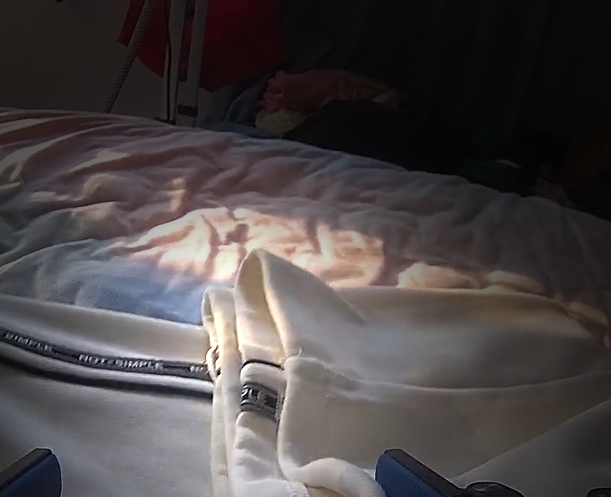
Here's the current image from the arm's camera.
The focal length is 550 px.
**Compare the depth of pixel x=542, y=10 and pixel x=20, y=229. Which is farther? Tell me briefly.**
Farther: pixel x=542, y=10

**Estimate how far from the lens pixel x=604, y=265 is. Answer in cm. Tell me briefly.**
Roughly 61.9 cm from the viewpoint.

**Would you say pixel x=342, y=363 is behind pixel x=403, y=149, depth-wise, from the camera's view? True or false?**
false

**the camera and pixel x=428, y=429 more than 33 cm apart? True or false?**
false

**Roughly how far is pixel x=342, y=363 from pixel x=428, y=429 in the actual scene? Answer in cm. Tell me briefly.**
roughly 5.2 cm

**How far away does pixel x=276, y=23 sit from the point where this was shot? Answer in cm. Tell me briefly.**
Pixel x=276, y=23 sits about 131.3 cm away.

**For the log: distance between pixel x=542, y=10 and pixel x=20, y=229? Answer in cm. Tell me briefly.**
That's roughly 171.3 cm.

